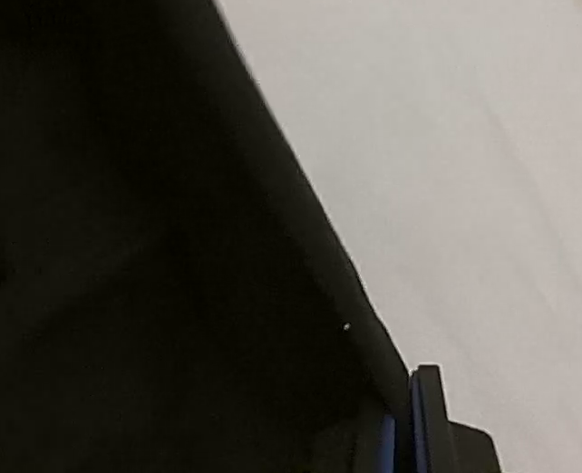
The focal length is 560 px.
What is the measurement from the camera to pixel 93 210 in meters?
0.220

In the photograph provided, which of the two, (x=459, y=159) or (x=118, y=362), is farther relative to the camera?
(x=459, y=159)

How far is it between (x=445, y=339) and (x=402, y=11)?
276 mm

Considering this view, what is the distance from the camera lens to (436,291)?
0.322 m

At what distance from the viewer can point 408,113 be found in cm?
38.1

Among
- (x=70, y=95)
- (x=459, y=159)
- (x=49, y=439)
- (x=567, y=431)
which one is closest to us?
(x=49, y=439)

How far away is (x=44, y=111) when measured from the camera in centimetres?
23.6

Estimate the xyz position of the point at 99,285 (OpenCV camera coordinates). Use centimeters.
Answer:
(-7.3, 1.8, 20.4)

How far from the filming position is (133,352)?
19.3 cm

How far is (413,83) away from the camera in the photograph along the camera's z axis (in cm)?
39.7

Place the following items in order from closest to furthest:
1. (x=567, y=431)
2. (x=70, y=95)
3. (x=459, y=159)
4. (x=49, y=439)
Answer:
(x=49, y=439)
(x=70, y=95)
(x=567, y=431)
(x=459, y=159)

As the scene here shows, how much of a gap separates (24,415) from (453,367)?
22.5cm

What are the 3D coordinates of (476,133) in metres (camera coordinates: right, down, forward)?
(0.133, -0.075, 0.390)

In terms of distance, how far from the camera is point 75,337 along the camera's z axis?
7.66 inches

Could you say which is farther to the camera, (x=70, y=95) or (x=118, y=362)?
(x=70, y=95)

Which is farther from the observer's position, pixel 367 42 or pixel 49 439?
pixel 367 42

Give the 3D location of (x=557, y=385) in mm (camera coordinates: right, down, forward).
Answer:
(162, 94, 312)

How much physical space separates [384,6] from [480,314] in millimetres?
263

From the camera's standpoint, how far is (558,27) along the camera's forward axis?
0.497m

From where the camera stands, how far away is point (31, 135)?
0.232m

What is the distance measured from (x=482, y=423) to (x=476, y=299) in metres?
0.077

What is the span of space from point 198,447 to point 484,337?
201 mm

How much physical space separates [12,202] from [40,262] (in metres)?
0.032
